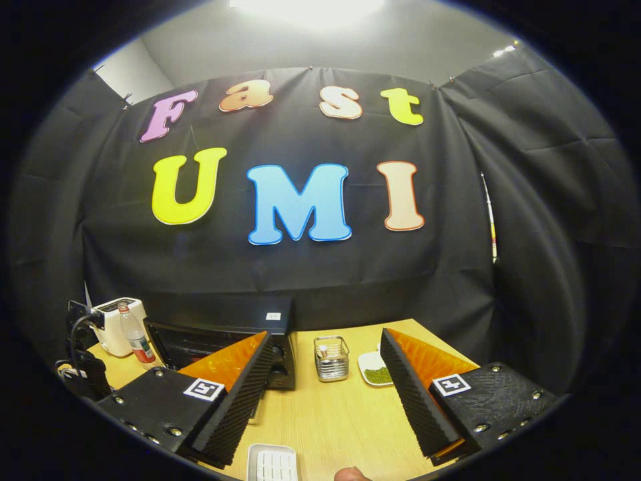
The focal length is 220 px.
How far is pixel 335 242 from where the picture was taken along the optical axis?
0.682 metres

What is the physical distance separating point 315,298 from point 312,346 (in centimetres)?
17.8

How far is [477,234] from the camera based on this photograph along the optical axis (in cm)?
68.2

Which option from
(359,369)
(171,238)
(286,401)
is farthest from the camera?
(171,238)

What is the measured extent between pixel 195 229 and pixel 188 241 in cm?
5.3

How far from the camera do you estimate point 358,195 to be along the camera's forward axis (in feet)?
2.253

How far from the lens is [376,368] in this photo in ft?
1.312

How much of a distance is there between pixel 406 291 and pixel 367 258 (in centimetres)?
20.3

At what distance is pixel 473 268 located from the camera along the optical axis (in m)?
0.676

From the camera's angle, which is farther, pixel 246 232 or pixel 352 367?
pixel 246 232

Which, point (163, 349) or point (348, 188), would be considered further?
point (348, 188)

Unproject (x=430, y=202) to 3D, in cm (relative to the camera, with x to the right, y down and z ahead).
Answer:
(40.5, -16.0, 70.8)

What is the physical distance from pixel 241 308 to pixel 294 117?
0.727 m

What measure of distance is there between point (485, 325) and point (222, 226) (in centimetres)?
112.3

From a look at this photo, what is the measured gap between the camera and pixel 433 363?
0.269 ft

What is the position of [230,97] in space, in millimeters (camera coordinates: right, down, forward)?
(-375, -680, 643)

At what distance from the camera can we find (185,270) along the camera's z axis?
0.636 metres

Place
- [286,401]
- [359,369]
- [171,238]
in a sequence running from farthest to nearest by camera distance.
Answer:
[171,238] > [359,369] > [286,401]

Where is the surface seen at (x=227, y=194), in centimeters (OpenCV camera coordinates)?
(-30.7, -17.5, 64.7)

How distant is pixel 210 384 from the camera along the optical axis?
6.2cm

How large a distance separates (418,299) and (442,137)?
0.767m

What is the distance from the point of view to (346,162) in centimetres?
68.3
